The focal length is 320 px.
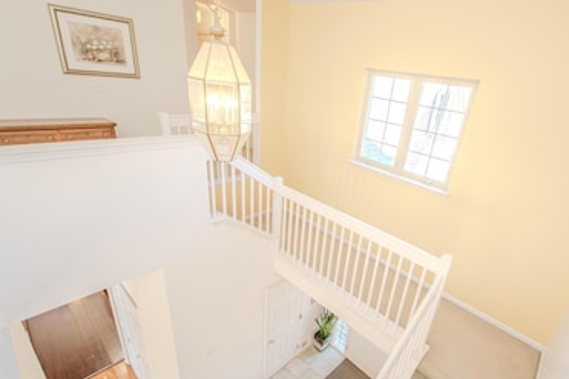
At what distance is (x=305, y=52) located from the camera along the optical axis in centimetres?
381

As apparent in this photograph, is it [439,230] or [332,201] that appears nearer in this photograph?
[439,230]

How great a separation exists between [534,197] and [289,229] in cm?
228

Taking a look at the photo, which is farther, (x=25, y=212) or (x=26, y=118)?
(x=26, y=118)

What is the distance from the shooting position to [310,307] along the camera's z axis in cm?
489

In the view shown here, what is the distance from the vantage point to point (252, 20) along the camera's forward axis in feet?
21.0

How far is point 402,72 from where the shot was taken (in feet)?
9.40

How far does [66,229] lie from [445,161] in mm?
3020

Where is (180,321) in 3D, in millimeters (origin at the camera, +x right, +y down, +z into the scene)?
(-977, 1362, 3338)

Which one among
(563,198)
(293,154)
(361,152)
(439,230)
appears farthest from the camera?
(293,154)

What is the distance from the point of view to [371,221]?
333cm

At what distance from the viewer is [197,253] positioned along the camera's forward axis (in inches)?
128

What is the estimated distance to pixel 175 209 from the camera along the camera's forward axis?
9.83ft

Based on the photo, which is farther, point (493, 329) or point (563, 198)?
point (493, 329)

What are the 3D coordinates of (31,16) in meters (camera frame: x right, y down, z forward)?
(-2.36, -1.64, 3.82)

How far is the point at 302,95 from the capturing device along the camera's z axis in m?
3.93

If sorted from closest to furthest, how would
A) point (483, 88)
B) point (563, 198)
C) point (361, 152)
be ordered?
point (563, 198), point (483, 88), point (361, 152)

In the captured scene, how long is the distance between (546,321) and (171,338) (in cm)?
344

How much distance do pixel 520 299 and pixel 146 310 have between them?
3.59 m

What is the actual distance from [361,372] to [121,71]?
206 inches

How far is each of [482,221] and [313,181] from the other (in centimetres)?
203

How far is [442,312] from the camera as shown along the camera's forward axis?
260 cm

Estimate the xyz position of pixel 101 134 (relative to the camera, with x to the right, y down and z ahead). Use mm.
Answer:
(-1881, -553, 3982)
